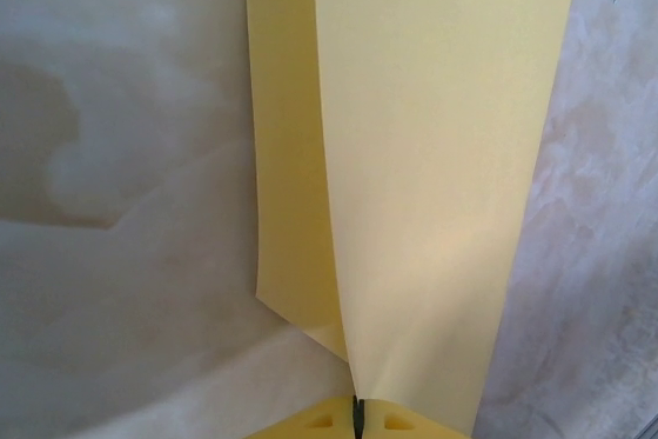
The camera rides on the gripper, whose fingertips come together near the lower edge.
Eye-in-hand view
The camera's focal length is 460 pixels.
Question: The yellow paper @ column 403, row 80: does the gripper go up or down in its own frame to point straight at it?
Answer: Up.

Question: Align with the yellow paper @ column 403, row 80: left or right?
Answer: Right.

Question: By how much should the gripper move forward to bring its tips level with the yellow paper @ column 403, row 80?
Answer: ~48 mm.

